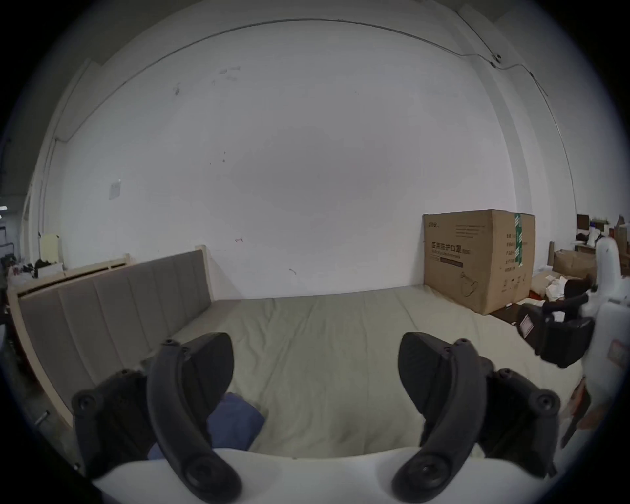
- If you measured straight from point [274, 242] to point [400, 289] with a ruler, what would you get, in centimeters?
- Approximately 87.0 cm.
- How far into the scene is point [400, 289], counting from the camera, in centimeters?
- Its depth is about 112.5 cm.
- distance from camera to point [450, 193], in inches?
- Around 44.4 in.
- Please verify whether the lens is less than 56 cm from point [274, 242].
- no
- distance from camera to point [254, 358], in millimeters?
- About 557 mm.
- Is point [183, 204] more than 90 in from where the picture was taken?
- no
